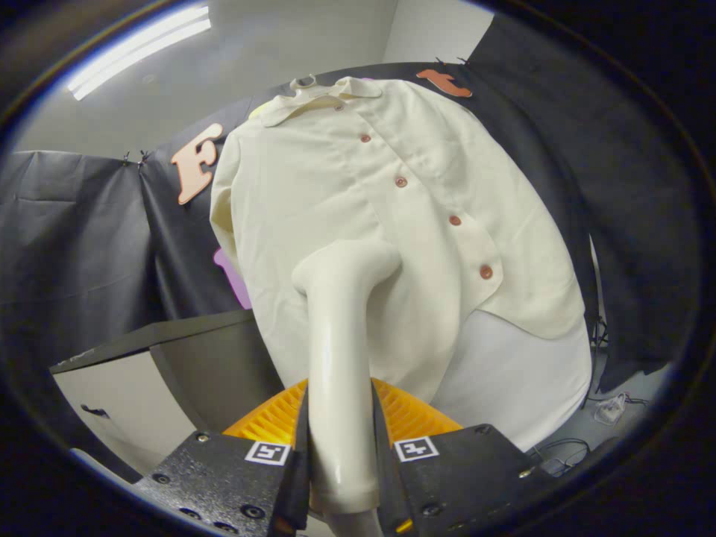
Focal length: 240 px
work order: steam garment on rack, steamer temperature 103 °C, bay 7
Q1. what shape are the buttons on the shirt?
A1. small and round

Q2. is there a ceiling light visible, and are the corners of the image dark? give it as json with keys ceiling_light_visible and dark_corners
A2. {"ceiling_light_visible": true, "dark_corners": true}

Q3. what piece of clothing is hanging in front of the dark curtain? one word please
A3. shirt

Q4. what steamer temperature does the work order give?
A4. the work order gives a steamer temperature of 103 °C.

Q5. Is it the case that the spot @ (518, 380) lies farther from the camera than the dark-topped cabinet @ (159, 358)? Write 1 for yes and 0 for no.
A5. 1

